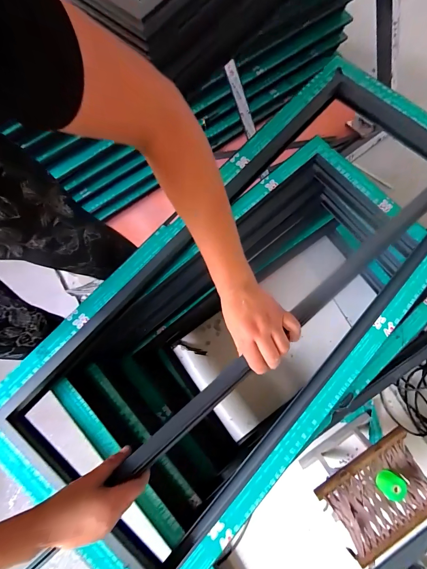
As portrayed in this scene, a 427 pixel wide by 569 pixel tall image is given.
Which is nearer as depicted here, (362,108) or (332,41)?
(362,108)

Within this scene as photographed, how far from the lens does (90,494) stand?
0.362 meters

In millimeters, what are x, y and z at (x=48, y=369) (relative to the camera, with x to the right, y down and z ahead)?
(-355, 203, 684)

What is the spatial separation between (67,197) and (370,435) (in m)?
1.186

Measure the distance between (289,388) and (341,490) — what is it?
385 mm

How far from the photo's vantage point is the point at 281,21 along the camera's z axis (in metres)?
1.102

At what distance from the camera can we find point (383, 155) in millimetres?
1339

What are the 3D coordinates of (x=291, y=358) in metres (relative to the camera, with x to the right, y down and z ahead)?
(0.333, 0.320, 1.110)

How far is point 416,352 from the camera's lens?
38.27 inches

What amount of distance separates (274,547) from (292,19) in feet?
6.583

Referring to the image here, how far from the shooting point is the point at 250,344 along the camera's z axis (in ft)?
1.240

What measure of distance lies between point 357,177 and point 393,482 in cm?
86.9

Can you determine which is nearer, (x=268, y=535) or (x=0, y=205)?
(x=0, y=205)

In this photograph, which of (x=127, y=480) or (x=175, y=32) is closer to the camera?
(x=127, y=480)

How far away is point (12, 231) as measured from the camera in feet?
1.892

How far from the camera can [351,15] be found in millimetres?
1232

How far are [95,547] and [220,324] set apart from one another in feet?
2.561

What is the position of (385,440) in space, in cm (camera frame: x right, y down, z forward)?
(51.4, 46.7, 72.5)

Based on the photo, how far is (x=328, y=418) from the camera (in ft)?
1.932

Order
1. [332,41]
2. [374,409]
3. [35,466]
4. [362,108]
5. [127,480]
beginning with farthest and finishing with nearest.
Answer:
1. [332,41]
2. [374,409]
3. [362,108]
4. [35,466]
5. [127,480]

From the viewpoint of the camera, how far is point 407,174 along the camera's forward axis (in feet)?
4.198

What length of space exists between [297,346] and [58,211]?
912 millimetres

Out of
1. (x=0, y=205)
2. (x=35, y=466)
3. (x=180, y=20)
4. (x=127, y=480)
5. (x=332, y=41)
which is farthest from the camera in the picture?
(x=332, y=41)
